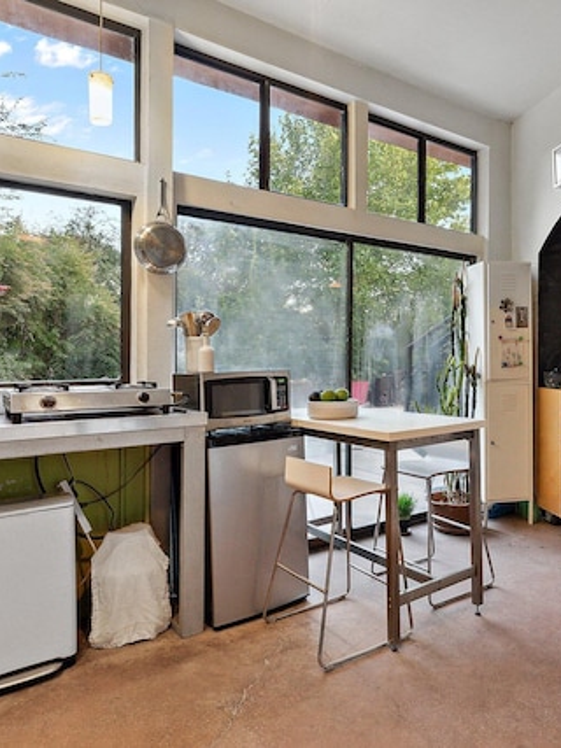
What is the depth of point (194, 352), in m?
2.816
